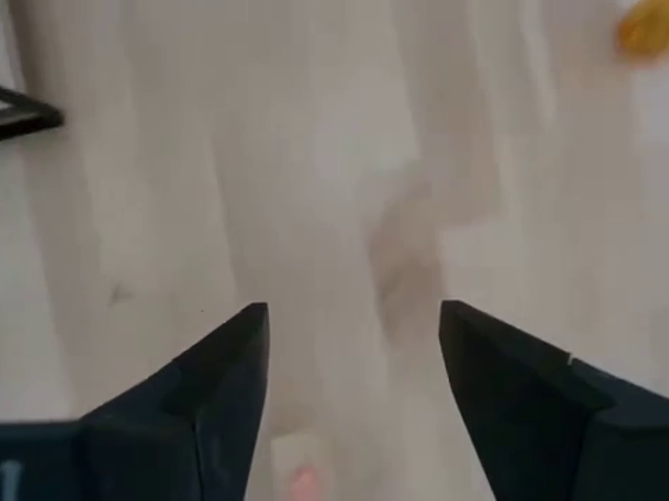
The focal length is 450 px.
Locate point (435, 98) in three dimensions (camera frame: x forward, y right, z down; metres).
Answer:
(0.306, 0.069, -0.104)

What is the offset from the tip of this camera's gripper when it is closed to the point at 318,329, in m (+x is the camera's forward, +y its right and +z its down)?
(0.204, -0.017, 0.037)

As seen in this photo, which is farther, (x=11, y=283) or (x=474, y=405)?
(x=11, y=283)

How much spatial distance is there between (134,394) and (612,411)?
0.211 ft

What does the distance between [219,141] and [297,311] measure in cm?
13.1

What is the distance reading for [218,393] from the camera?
66mm

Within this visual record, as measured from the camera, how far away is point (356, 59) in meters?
0.31

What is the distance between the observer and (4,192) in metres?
0.32

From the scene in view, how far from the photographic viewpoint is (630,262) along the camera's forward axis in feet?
1.00

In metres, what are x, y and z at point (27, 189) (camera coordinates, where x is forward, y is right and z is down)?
(0.317, -0.226, -0.045)

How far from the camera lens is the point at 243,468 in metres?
0.09

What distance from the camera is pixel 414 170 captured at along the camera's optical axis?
0.31m

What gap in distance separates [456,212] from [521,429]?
0.25 m

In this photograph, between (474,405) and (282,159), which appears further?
(282,159)

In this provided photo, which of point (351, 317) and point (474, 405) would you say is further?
point (351, 317)

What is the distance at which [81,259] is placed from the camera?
31.7 cm

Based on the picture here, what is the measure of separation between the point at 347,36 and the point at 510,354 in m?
0.28

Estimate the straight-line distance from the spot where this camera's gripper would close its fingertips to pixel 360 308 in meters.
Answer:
0.20

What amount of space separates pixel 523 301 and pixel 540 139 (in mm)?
110

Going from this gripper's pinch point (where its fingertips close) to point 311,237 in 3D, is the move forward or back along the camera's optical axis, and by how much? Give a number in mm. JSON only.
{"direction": "forward", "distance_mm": 202}

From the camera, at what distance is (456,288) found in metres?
0.31

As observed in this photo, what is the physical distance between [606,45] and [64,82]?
0.38m

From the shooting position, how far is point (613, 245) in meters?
0.31

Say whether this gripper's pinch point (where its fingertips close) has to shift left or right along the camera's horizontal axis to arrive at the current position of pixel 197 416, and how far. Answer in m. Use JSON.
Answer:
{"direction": "left", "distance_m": 0.024}

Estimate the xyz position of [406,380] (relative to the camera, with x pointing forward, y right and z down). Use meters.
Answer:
(0.313, 0.049, 0.090)
